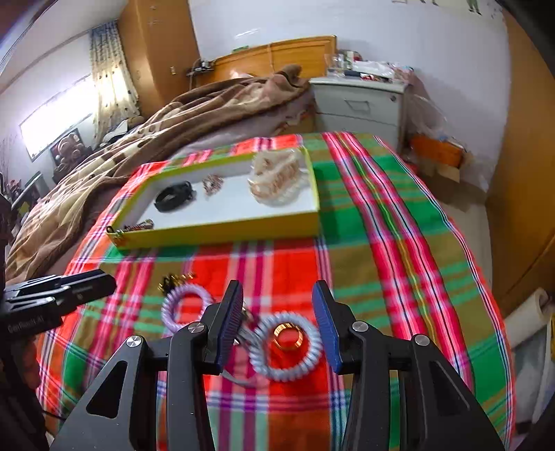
How far back from the lens is the surface at (352, 324)?
A. 7.7 cm
B. 15.5 cm
A. 7.7 cm
Give me the depth of the surface at (173, 201).
A. 28.0 cm
B. 12.2 cm
C. 8.1 cm
D. 18.5 cm
A. 28.0 cm
Judging from the image, how far is the surface at (229, 208) from the surface at (146, 255)?
A. 34.9 cm
B. 24.6 cm
C. 12.3 cm
D. 17.4 cm
C. 12.3 cm
Where along the depth axis is the surface at (154, 347), counting from the camera?
A. 14.3 cm
B. 6.7 cm
B. 6.7 cm
